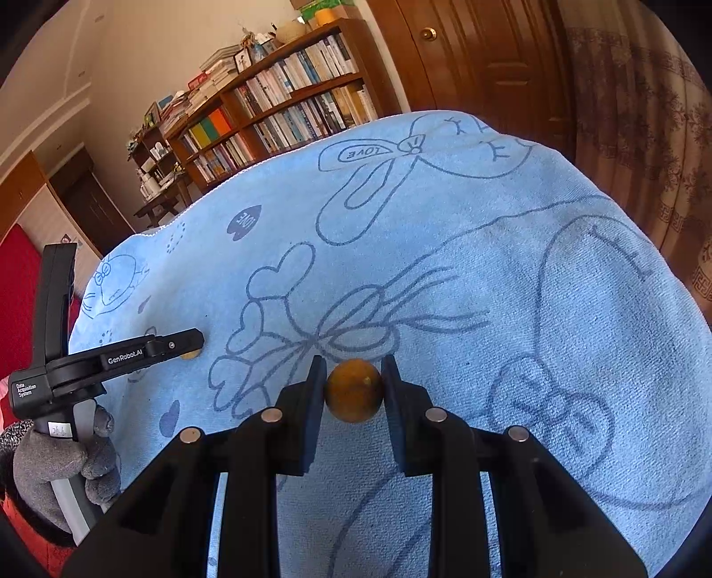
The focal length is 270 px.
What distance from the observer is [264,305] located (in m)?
0.232

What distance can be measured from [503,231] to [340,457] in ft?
0.606

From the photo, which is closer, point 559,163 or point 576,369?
point 576,369

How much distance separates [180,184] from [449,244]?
2.258m

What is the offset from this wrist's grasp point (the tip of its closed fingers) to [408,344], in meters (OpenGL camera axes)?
(0.032, 0.005, -0.031)

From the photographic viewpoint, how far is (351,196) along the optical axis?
0.287 meters

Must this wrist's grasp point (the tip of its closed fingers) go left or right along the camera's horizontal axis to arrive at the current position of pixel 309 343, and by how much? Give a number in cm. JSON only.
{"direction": "left", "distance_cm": 3.2}

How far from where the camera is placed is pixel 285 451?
6.7 centimetres

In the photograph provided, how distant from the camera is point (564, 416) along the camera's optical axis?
9.0 centimetres

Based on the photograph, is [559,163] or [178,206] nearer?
[559,163]

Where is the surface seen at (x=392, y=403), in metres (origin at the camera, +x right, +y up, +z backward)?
(0.014, -0.039, -0.090)

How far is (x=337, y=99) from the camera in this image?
103.8 centimetres

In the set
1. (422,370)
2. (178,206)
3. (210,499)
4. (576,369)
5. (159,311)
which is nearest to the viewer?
(210,499)

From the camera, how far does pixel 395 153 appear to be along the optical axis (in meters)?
0.326

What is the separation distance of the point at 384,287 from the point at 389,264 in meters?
0.022

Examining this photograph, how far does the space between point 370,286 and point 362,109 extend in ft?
3.849

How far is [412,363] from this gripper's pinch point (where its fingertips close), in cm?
4.0

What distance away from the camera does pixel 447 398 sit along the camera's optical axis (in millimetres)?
130

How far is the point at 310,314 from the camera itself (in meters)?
0.206

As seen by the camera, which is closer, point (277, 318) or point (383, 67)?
point (277, 318)

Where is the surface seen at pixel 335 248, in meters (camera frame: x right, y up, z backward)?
(-0.016, 0.040, -0.242)

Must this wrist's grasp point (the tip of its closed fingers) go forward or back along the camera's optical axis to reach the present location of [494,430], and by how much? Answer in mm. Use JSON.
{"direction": "back", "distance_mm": 22}

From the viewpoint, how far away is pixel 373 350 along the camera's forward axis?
6.61 inches

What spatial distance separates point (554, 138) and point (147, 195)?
321.2cm

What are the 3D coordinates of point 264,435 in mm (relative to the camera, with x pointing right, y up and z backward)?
(-26, -41, -68)

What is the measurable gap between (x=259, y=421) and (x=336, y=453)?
0.079 m

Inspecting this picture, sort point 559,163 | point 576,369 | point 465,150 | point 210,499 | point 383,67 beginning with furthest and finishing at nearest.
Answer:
1. point 383,67
2. point 465,150
3. point 559,163
4. point 576,369
5. point 210,499
